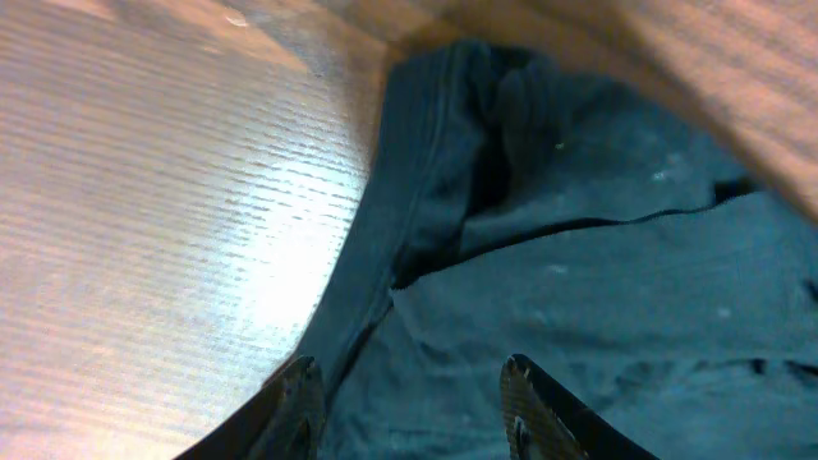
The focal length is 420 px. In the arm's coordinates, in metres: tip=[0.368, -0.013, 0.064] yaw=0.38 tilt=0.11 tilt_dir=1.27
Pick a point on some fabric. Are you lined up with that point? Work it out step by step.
Fabric: at (569, 238)
Spot straight below the gripper: (397, 254)
Error right in the image ~ 0.066 m
Error up in the image ~ 0.006 m
Image right, in the arm's axes = (cos(yaw), sin(yaw)) = (cos(0.38), sin(0.38)) = (0.929, 0.371)
Image up, in the arm's axes = (-sin(yaw), cos(yaw)) = (-0.371, 0.929)
Move = error right * image right + error up * image up = 0.066 * (0.929, 0.371) + 0.006 * (-0.371, 0.929) = (0.059, 0.030) m
Goal = tip + move = (0.368, -0.013) + (0.059, 0.030) = (0.427, 0.017) m
Distance to move = sqrt(0.059**2 + 0.030**2) = 0.066 m
Lined up (within 0.02 m)? 0.066 >= 0.02, so no
